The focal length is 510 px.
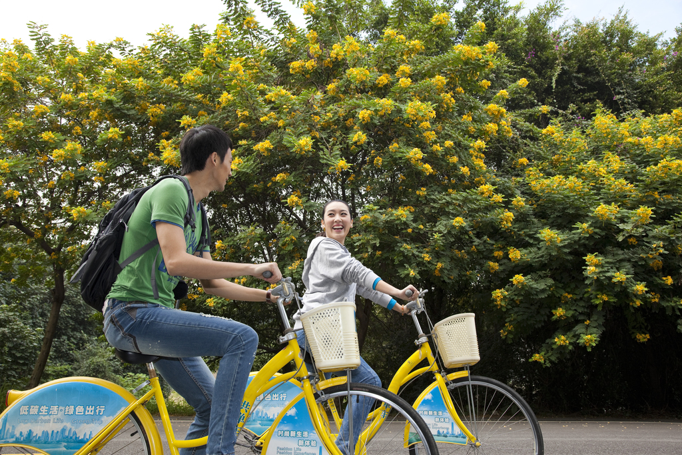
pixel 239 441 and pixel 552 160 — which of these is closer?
pixel 239 441

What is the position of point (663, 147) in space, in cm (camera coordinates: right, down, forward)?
(412, -102, 655)

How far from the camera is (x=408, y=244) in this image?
6035 mm

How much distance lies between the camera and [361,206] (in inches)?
266

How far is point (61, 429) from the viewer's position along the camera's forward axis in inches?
91.1

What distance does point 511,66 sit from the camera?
1190 cm

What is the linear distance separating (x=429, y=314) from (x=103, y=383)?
20.7ft

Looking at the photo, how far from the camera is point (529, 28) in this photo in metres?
13.0

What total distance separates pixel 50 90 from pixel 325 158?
4417 mm

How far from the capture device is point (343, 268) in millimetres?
3066

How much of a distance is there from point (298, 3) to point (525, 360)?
6438 millimetres

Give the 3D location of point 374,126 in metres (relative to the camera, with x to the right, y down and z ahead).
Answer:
(0.44, -1.32, 6.70)

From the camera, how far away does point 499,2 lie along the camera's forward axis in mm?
12547

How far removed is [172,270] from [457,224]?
171 inches

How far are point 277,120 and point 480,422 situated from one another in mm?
4679

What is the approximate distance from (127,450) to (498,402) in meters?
2.05

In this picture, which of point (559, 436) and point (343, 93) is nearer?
point (559, 436)

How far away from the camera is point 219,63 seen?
711 cm

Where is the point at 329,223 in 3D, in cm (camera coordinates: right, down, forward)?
(-8, -3, 344)

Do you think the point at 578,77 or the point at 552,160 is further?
the point at 578,77

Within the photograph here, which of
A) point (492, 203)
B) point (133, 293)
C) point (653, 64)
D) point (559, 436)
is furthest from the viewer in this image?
point (653, 64)

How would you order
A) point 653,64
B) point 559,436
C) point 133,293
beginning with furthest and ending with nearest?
1. point 653,64
2. point 559,436
3. point 133,293

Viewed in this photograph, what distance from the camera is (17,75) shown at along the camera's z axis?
7223 millimetres
